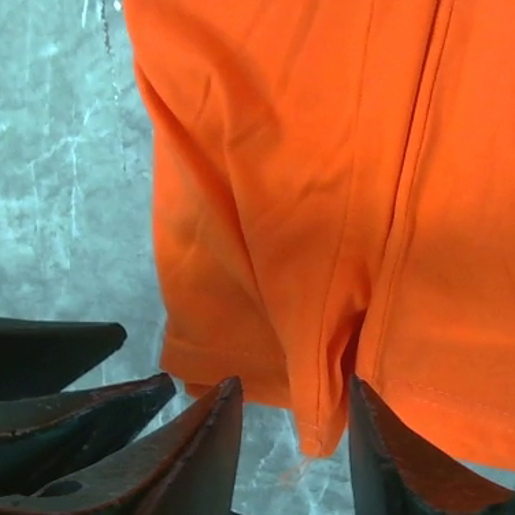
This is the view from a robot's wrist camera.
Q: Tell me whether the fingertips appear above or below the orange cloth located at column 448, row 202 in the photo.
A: The fingertips appear below the orange cloth located at column 448, row 202 in the photo.
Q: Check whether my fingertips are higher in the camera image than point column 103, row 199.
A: No.
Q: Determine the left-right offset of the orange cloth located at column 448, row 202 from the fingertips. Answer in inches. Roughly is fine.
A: Roughly 2 in to the right.
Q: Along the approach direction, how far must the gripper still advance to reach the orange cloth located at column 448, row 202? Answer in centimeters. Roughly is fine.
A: Looks like 7 cm.
